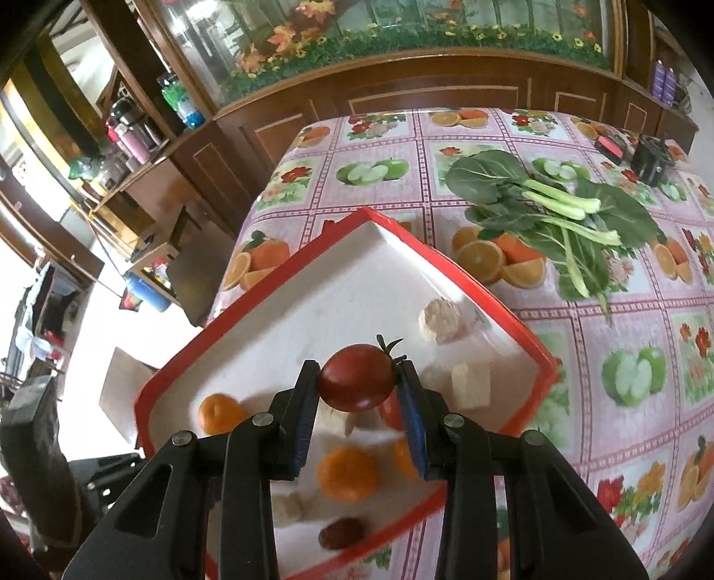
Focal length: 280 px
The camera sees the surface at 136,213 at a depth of 1338 mm.
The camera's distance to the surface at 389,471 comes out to 150 mm.
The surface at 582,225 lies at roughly 183 mm from the camera.
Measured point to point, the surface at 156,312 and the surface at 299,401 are 1839 mm apart.
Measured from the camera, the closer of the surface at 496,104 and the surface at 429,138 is the surface at 429,138.
